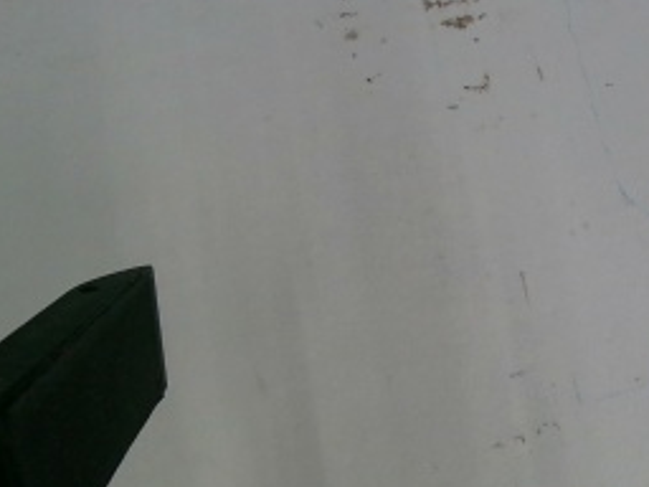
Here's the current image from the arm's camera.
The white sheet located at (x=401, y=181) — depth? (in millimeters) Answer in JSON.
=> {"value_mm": 246}
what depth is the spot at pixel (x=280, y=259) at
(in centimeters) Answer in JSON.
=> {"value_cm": 23.2}
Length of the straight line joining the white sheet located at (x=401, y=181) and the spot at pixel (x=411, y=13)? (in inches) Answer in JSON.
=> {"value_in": 3.2}
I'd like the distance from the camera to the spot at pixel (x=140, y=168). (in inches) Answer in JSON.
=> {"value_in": 9.1}
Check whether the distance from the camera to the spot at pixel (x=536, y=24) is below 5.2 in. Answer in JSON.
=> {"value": false}
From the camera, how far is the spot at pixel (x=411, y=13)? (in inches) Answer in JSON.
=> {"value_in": 10.2}
